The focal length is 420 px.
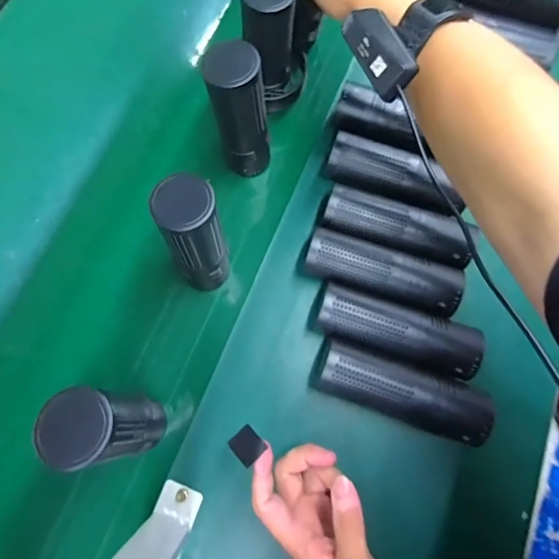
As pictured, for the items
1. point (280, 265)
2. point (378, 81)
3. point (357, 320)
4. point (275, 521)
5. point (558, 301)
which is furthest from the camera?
point (280, 265)

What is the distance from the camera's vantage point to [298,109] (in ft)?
1.866

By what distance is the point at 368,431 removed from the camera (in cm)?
43.7

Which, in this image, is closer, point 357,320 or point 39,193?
point 357,320

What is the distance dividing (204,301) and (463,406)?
28.7cm

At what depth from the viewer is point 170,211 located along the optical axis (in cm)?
33.2

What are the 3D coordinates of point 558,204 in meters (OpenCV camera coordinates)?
(0.156, -0.043, 0.236)

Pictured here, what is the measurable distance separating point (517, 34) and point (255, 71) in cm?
33.8

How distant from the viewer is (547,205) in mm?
241

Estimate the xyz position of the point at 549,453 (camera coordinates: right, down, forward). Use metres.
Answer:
(0.286, 0.184, 0.461)

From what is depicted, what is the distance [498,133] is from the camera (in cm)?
25.6

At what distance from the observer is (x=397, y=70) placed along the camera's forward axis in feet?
0.949

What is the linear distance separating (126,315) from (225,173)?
21.0 centimetres

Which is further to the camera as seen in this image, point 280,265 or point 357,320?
point 280,265

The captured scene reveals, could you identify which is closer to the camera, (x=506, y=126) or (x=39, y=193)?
(x=506, y=126)

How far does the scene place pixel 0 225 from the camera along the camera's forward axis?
0.487m

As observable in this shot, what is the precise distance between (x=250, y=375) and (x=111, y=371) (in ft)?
0.497

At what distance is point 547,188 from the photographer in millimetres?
238

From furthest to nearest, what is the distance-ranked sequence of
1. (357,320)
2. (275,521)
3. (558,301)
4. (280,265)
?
1. (280,265)
2. (357,320)
3. (275,521)
4. (558,301)

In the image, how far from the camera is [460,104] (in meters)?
0.276

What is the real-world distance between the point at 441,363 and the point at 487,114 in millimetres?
246

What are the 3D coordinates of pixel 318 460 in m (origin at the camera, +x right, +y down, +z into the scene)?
(0.033, 0.155, 0.369)

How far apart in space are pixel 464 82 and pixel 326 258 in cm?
20.8
